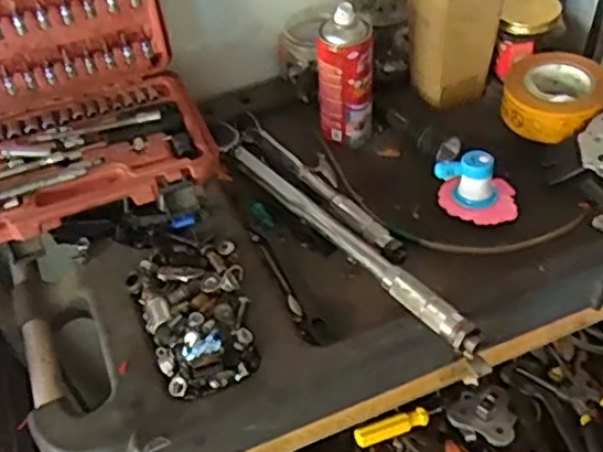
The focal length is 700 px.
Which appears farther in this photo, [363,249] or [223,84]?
[223,84]

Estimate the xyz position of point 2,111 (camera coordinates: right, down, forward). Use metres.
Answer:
(-0.340, -0.130, 0.791)

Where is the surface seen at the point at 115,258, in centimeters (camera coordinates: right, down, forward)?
(-20.3, 3.6, 76.2)

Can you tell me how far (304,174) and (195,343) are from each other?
0.851 feet

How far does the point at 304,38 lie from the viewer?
0.89 metres

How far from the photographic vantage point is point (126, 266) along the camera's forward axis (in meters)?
0.75

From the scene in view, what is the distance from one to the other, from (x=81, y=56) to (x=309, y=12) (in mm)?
296

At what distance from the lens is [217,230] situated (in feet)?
2.54

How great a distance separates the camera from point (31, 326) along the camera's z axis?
0.73m

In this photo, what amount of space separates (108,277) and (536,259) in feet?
1.46

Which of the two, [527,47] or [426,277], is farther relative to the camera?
[527,47]

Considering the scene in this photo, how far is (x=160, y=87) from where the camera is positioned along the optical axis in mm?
809

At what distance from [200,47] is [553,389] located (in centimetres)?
60.0

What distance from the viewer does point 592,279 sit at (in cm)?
72.1

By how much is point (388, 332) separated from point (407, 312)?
32 millimetres

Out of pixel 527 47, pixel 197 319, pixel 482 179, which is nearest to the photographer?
pixel 197 319

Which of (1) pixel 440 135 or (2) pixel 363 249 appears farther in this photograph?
(1) pixel 440 135

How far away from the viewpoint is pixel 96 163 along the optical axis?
713mm

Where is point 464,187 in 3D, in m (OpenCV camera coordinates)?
(0.186, -0.043, 0.806)

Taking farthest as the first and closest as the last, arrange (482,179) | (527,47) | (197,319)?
(527,47), (482,179), (197,319)

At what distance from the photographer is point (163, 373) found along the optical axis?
2.187 feet

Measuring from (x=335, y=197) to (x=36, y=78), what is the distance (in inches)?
14.30

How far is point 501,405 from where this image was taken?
81.7 cm
